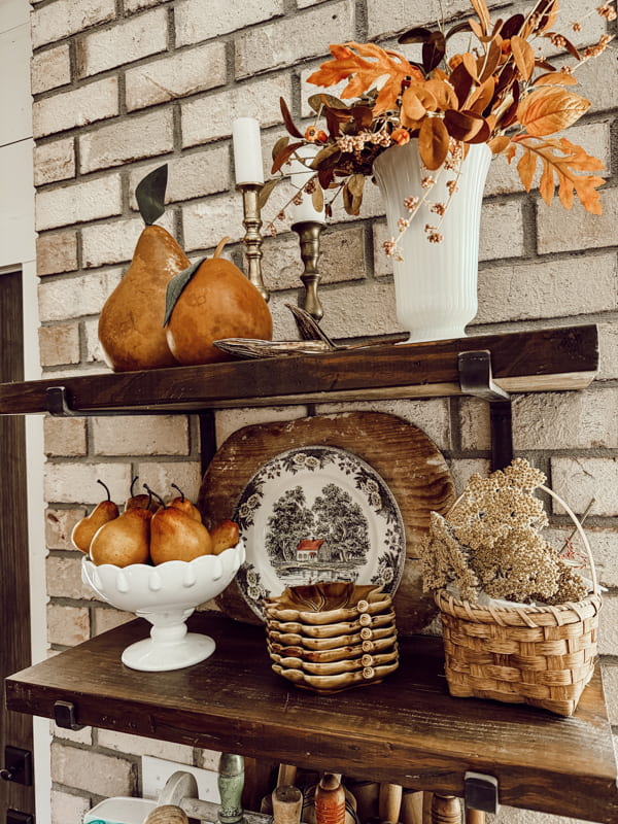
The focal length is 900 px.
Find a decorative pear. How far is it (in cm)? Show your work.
Position in the image: (142, 290)
Opposite edges: (128, 371), (165, 165)
Size in pixels = sqrt((165 - 128)^2 + (371 - 165)^2) = 209 px
Actual size: about 31.4 cm
Depth = focal length * actual size / size in pixels = 900 * 31.4 / 209 = 135.2 cm
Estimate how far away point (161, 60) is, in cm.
170.2
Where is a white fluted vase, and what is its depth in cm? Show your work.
Position in the image: (422, 260)
Opposite edges: (416, 140), (439, 338)
Size in pixels = sqrt((439 - 416)^2 + (338 - 140)^2) = 199 px
Actual size: about 26.2 cm
Depth = focal length * actual size / size in pixels = 900 * 26.2 / 199 = 118.5 cm
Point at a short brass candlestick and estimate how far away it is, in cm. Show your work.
Position in the image: (253, 235)
Opposite edges: (248, 183), (265, 300)
Size in pixels = sqrt((265 - 248)^2 + (300 - 183)^2) = 118 px
Actual size: about 18.7 cm
Depth = focal length * actual size / size in pixels = 900 * 18.7 / 118 = 142.6 cm
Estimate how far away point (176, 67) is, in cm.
168.3
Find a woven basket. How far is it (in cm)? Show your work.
Position in the image: (522, 647)
Opposite edges: (446, 663), (596, 630)
Size in pixels = sqrt((596 - 446)^2 + (663 - 630)^2) = 154 px
Actual size: about 19.4 cm
Depth = focal length * actual size / size in pixels = 900 * 19.4 / 154 = 113.4 cm
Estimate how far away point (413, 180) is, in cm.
119.4
